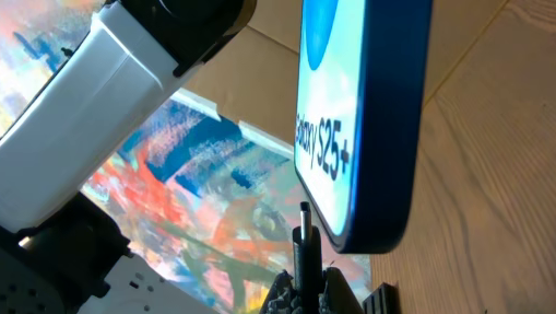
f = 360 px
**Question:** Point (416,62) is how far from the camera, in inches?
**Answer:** Approximately 1.4 inches.

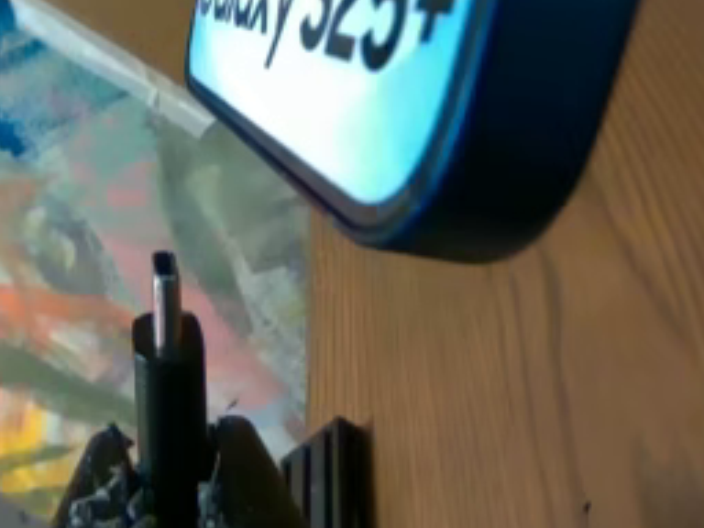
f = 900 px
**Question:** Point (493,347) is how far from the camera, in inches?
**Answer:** Approximately 20.7 inches.

